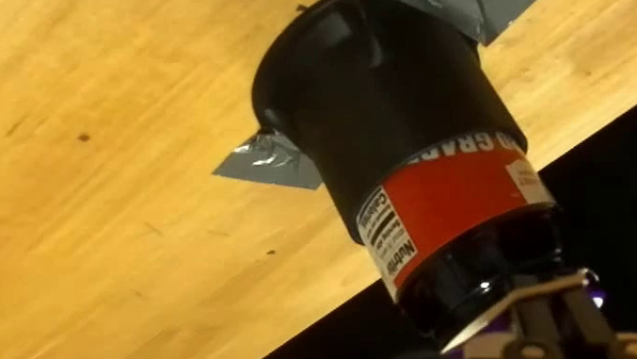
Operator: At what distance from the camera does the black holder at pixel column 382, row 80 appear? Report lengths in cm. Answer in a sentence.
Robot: By my estimate, the black holder at pixel column 382, row 80 is 26.2 centimeters from the camera.
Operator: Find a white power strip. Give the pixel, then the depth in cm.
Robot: I don't see a white power strip.
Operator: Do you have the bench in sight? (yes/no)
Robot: Yes.
